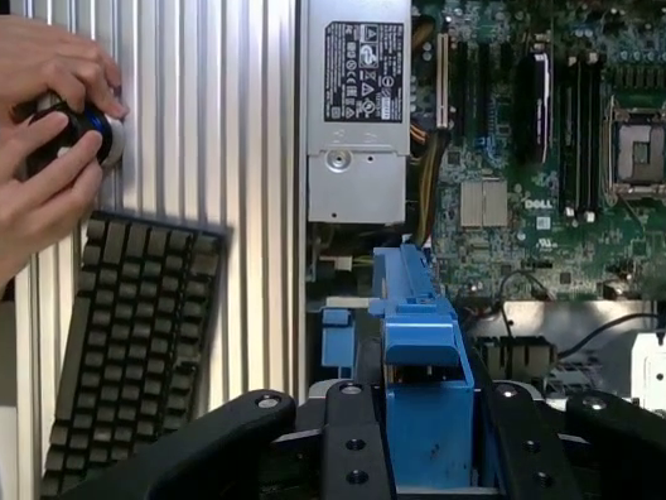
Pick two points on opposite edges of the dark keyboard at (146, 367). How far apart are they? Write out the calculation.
Actual span ≈ 12.1 cm
Endpoints: (65, 353), (196, 377)
Span in the image = √((196 − 65)² + (377 − 353)²) = 133 px
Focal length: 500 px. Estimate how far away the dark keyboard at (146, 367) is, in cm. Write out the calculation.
Distance from the camera = focal length × actual span / span in the image = 500 × 12.1 / 133 = 45.5 cm
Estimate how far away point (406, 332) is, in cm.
12.3
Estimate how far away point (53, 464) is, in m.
0.456
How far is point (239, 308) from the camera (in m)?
0.492
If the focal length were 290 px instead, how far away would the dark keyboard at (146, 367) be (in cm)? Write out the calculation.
Distance from the camera = focal length × actual span / span in the image = 290 × 12.1 / 133 = 26.4 cm
